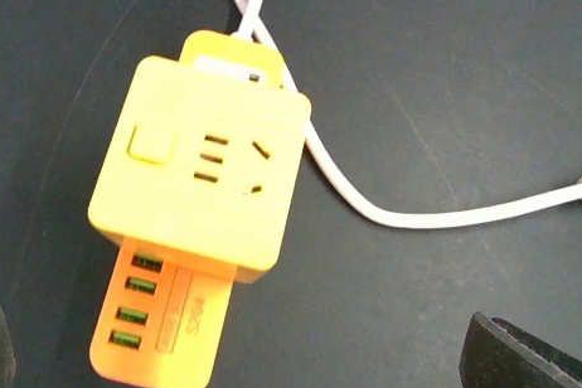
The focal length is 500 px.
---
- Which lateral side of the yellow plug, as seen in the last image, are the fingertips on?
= right
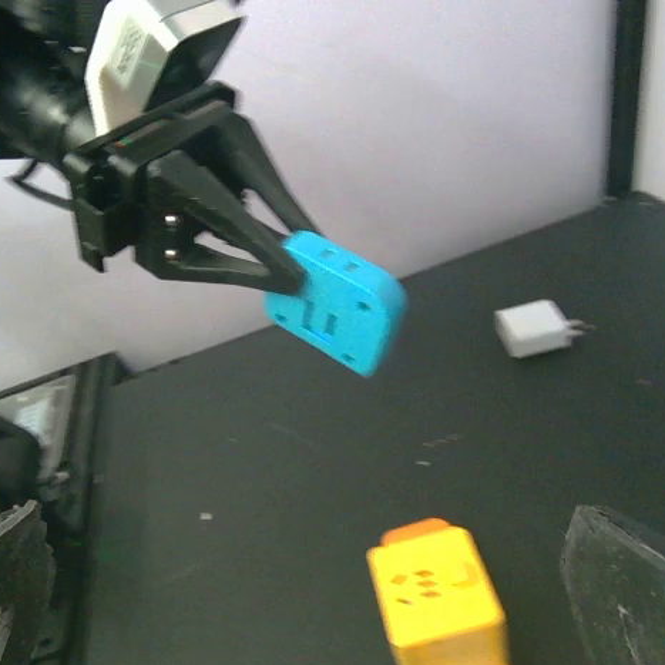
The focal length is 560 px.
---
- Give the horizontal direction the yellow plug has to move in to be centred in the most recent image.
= left
